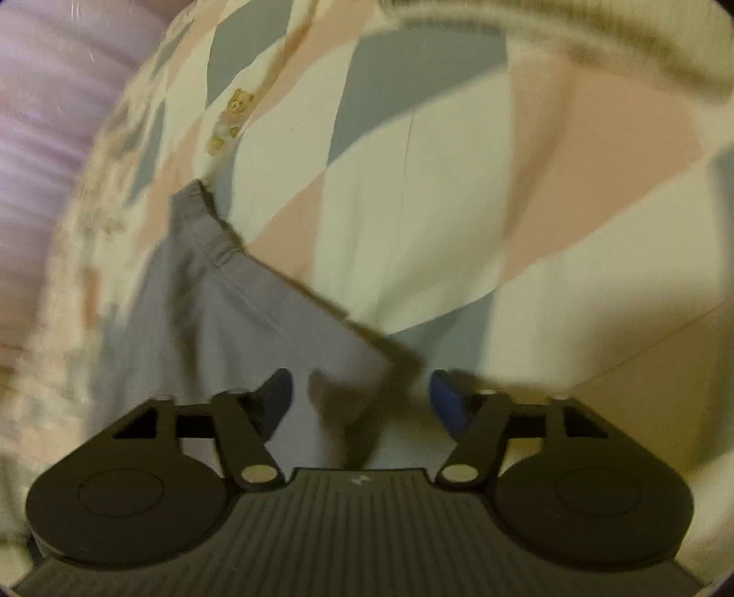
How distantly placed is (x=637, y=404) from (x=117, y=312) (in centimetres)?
52.1

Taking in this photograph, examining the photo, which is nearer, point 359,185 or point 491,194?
point 491,194

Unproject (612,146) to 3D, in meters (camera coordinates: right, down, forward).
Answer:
(0.125, -0.070, 0.123)

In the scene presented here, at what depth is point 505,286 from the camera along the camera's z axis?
0.146m

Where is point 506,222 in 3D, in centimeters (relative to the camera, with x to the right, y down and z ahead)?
(7.1, -3.2, 15.2)

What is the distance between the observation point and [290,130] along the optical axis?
23.9 cm

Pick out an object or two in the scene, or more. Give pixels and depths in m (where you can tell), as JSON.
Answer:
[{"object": "grey garment", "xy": [239, 321]}, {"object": "bedspread", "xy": [436, 183], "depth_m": 0.169}]

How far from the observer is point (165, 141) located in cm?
38.9

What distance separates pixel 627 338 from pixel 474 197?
9.9 cm

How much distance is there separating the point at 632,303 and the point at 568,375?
0.041 metres

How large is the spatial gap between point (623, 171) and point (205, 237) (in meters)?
0.284

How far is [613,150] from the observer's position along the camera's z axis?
12.2cm

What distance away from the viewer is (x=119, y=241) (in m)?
0.427

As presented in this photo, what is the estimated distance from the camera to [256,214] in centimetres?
24.2

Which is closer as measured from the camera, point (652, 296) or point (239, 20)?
point (652, 296)

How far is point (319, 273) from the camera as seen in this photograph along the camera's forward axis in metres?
0.196

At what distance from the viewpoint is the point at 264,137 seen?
0.258m
